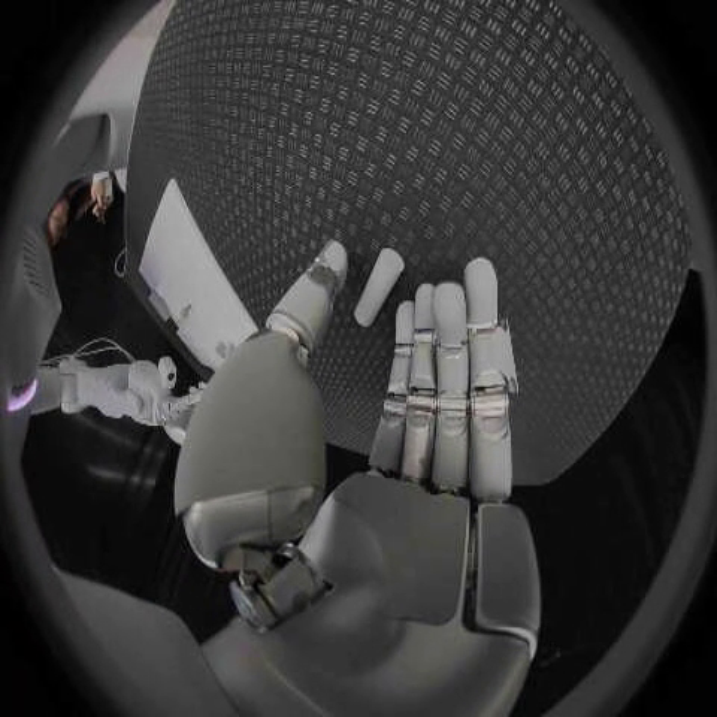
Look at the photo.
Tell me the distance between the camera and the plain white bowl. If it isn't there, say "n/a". n/a
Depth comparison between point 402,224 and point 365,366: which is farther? Point 365,366 is more distant.
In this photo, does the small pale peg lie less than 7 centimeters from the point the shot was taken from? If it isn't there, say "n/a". No.
